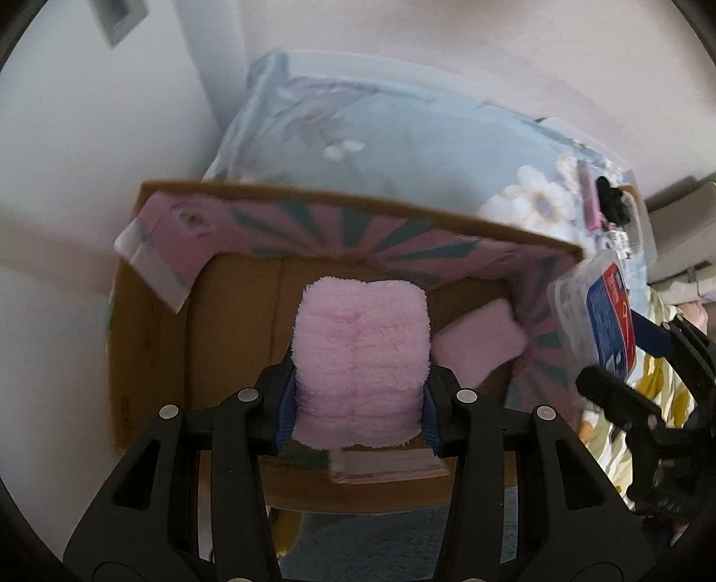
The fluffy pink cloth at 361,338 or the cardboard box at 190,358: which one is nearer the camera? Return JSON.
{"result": "fluffy pink cloth"}
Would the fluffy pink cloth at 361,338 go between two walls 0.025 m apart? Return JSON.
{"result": false}
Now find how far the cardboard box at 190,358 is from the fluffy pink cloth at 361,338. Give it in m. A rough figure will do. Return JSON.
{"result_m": 0.19}
